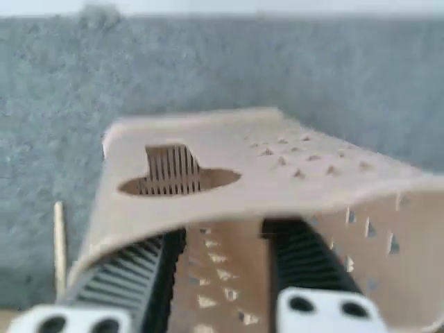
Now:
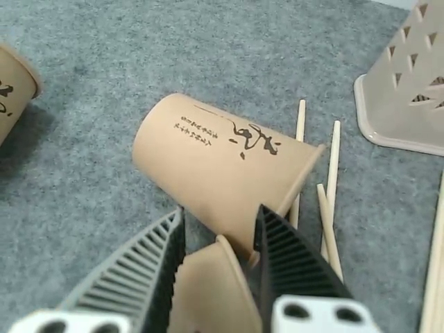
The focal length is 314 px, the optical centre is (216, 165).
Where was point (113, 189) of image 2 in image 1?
out of view
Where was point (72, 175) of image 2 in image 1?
out of view
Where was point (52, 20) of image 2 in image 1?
out of view
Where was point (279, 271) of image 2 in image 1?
on the gripper
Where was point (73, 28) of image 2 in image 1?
out of view
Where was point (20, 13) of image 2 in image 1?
out of view
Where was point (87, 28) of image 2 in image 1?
out of view
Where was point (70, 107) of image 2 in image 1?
out of view
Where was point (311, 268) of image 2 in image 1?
on the gripper
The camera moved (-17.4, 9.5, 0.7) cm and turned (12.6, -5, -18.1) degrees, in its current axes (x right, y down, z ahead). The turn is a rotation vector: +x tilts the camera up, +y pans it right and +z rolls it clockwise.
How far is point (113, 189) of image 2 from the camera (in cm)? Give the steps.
In image 1: out of view, so can't triangulate
Estimated depth ≈ 20.5 cm
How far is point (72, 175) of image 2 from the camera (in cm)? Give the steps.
In image 1: out of view, so can't triangulate
Estimated depth ≈ 20.7 cm
